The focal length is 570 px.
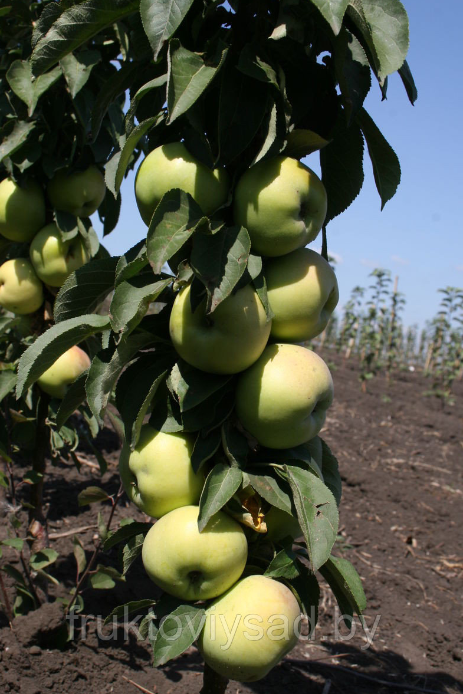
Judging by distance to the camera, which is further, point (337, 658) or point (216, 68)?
point (337, 658)

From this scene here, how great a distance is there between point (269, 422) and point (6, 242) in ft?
6.18

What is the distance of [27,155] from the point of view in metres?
2.25

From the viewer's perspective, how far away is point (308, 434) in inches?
47.0

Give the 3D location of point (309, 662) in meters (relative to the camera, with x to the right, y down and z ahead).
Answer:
(0.37, 1.47, 2.69)

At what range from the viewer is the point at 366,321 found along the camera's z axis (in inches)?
705

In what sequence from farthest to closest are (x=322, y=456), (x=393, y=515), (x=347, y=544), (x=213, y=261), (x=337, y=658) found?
(x=393, y=515)
(x=347, y=544)
(x=337, y=658)
(x=322, y=456)
(x=213, y=261)

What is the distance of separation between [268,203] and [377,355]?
63.9ft

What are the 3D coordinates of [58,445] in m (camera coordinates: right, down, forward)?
(-0.74, 0.42, 2.44)

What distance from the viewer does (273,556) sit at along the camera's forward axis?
4.15 feet

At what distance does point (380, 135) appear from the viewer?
1234 mm

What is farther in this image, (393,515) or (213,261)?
(393,515)

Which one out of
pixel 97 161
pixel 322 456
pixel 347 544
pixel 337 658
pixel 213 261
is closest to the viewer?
pixel 213 261

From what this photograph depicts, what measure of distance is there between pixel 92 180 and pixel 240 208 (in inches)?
56.0

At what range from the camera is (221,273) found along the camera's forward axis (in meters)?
0.98

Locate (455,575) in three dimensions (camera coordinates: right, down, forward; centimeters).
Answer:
(164, 167, 423)

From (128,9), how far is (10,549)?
2.82 m

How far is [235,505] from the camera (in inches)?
46.4

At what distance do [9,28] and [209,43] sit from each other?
5.37ft

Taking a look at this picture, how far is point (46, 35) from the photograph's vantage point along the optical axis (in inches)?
44.1

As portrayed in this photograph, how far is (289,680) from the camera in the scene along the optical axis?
8.16ft

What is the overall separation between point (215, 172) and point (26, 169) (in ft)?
4.89

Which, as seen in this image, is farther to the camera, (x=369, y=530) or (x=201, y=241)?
(x=369, y=530)
